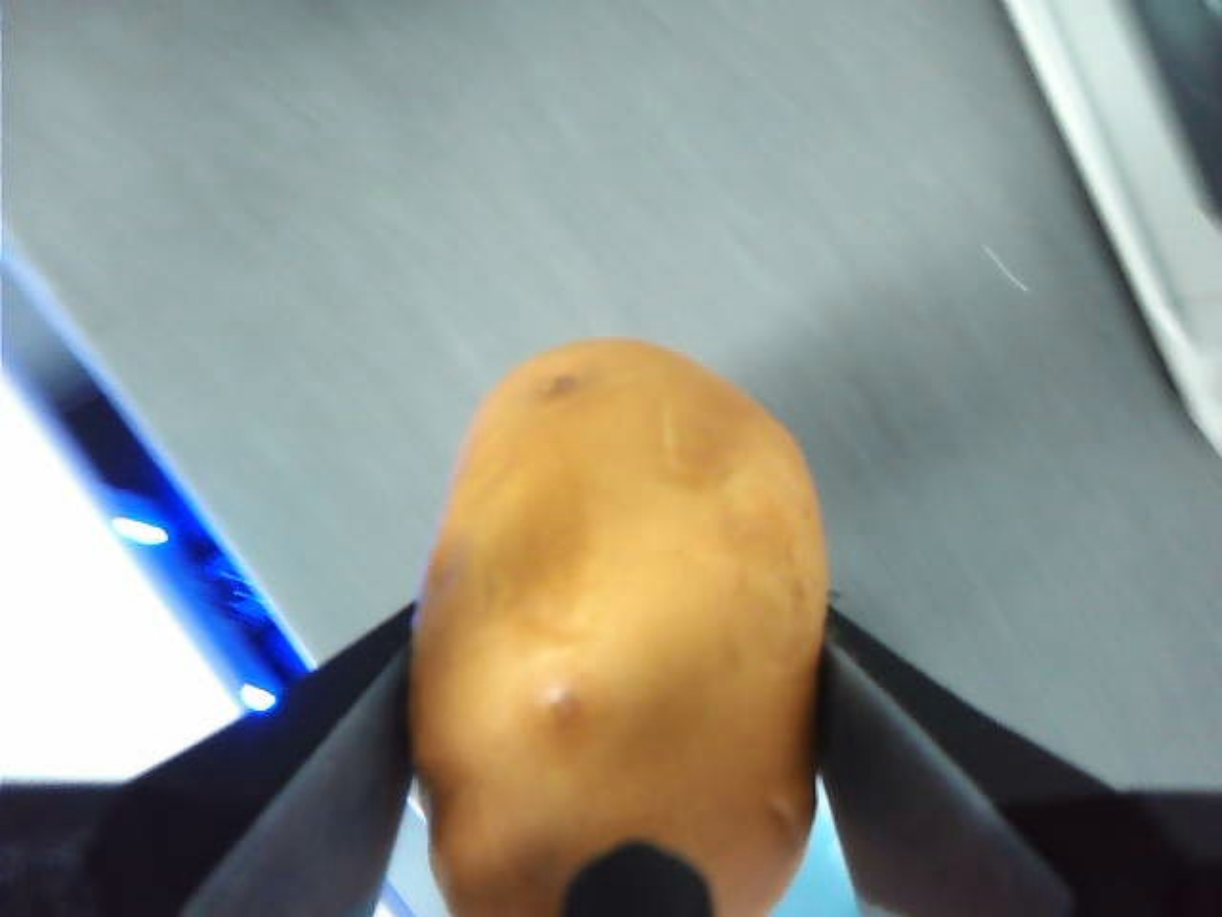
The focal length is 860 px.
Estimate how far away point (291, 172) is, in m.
0.334
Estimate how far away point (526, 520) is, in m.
0.095
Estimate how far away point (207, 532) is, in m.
0.327
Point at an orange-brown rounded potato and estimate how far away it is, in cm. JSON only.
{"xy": [621, 616], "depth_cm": 8.8}
